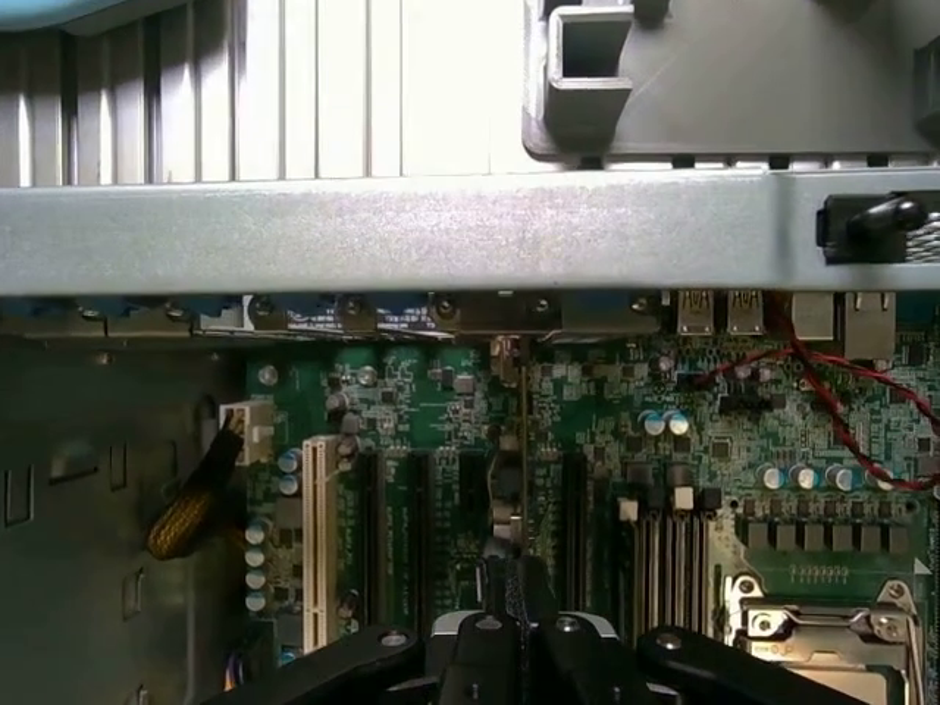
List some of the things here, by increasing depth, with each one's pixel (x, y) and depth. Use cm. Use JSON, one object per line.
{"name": "green motherboard", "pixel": [730, 505], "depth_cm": 22.6}
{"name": "gray plastic tray", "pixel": [714, 77], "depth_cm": 23.9}

